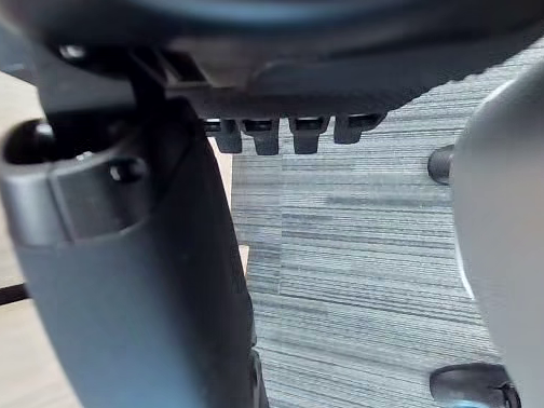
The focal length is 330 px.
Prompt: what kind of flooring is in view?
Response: It's mostly grey carpet with a streaky, striped pattern.

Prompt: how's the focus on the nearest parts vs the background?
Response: The nearest dark parts are blurry at the edges, while the background is a bit clearer but still grainy.

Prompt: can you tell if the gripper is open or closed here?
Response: Can't tell from this view

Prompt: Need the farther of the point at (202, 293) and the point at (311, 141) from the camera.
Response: point at (311, 141)

